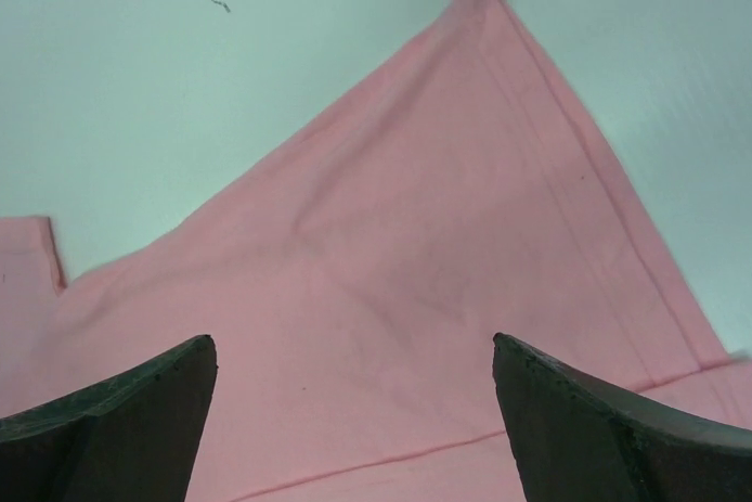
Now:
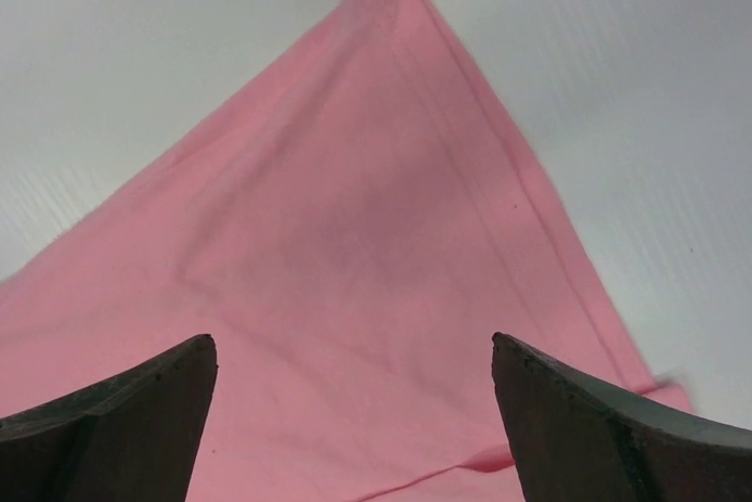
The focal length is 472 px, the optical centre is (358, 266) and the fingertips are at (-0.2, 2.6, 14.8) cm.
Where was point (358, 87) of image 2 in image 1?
[449, 79]
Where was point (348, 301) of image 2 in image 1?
[430, 260]
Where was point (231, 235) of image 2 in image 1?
[339, 198]
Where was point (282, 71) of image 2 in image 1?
[390, 68]
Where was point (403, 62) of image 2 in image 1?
[487, 58]
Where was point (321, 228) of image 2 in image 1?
[412, 195]
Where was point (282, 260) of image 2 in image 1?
[378, 221]
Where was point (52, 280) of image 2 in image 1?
[201, 231]
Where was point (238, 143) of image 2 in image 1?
[352, 124]
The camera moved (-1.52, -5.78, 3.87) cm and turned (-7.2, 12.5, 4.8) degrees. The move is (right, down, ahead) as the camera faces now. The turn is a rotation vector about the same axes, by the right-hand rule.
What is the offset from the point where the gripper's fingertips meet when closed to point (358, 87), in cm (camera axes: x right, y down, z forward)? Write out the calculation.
Match in image 1: (449, 79)
Lens distortion: small
Without the rotation = (449, 79) rotated by (7.2, -12.5, -4.8) degrees = (328, 7)
Disparity in y = 7 - 87 = -80 px
Pixels from centre = 7 - 266 = -259 px
Depth = (focal length * move down - pixels from centre * move ahead) / disparity = (472 * (-5.78) - (-259) * 3.87) / (-80) = (-2728.16 - (-1002.33)) / (-80) = -1725.83 / (-80) = 21.6 cm
Right of the camera = (x - centre x) * depth / focal length = (358 - 358) * 21.6 / 472 = 0.0 cm
Down from the camera = (y - centre y) * depth / focal length = (87 - 266) * 21.6 / 472 = -8.2 cm
Offset = (right, down, depth) - fingertips = (0.0, -8.2, 21.6) - (-0.2, 2.6, 14.8) = (0.2, -10.8, 6.8) cm
Is that point where the fingertips would close? no
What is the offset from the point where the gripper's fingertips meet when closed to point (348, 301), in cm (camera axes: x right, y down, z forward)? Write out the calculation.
Match in image 1: (430, 260)
Lens distortion: small
Without the rotation = (430, 260) rotated by (7.2, -12.5, -4.8) degrees = (323, 199)
Disparity in y = 199 - 301 = -102 px
Pixels from centre = 199 - 266 = -67 px
Depth = (focal length * move down - pixels from centre * move ahead) / disparity = (472 * (-5.78) - (-67) * 3.87) / (-102) = (-2728.16 - (-259.29)) / (-102) = -2468.87 / (-102) = 24.2 cm
Right of the camera = (x - centre x) * depth / focal length = (348 - 358) * 24.2 / 472 = -0.5 cm
Down from the camera = (y - centre y) * depth / focal length = (301 - 266) * 24.2 / 472 = 1.8 cm
Offset = (right, down, depth) - fingertips = (-0.5, 1.8, 24.2) - (-0.2, 2.6, 14.8) = (-0.3, -0.8, 9.4) cm
Is that point where the fingertips would close? no
